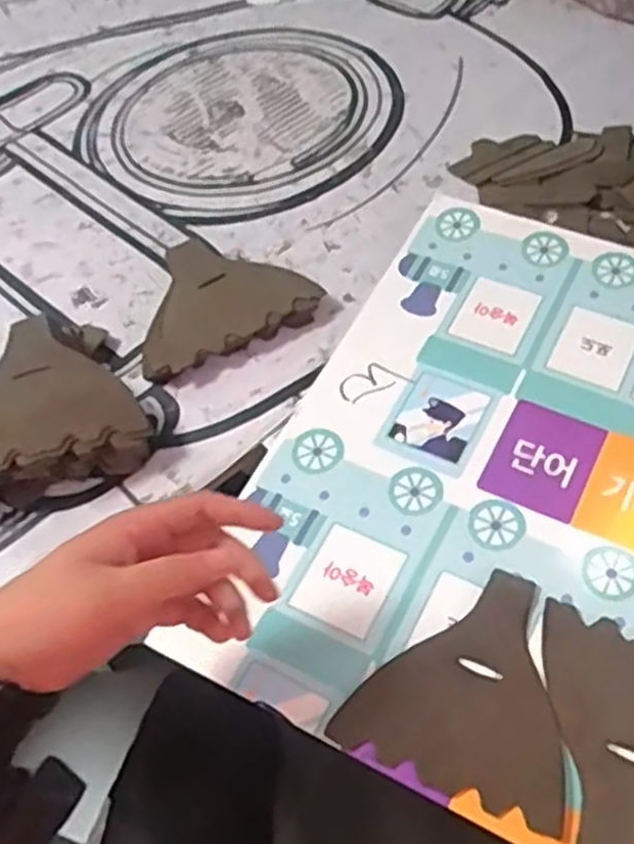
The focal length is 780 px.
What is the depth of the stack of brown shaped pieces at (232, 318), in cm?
71.2
